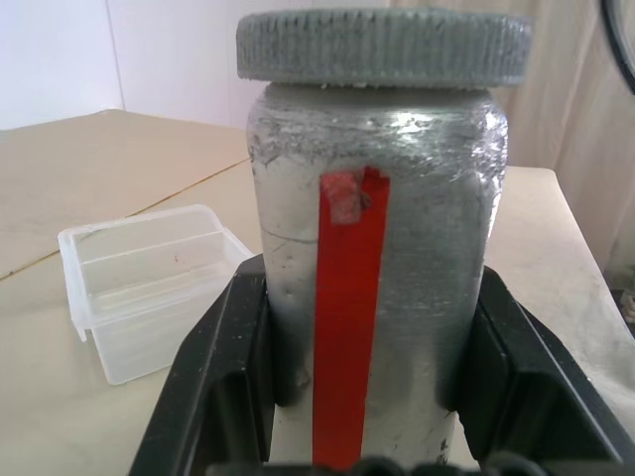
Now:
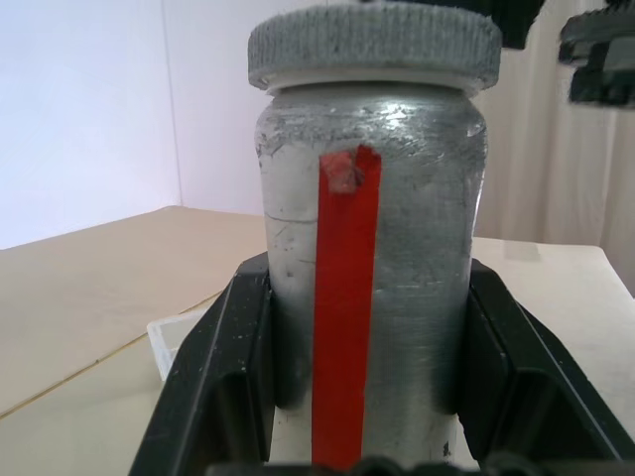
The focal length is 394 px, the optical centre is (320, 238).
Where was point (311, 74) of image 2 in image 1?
moved
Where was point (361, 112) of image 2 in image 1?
moved
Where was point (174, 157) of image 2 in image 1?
[110, 51]
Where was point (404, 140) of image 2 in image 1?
moved
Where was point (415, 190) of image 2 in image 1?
moved
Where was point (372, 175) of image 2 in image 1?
moved
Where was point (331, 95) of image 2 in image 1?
moved
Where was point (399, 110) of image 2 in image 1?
moved
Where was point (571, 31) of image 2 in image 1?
out of view
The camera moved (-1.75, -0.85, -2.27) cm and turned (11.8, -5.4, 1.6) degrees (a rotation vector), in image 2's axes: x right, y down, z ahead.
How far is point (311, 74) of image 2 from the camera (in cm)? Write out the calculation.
Match in image 1: it moved, so can't triangulate
Depth by eye ≈ 6.1 cm
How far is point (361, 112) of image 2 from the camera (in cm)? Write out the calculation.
Match in image 1: it moved, so can't triangulate
Depth by eye ≈ 6.0 cm
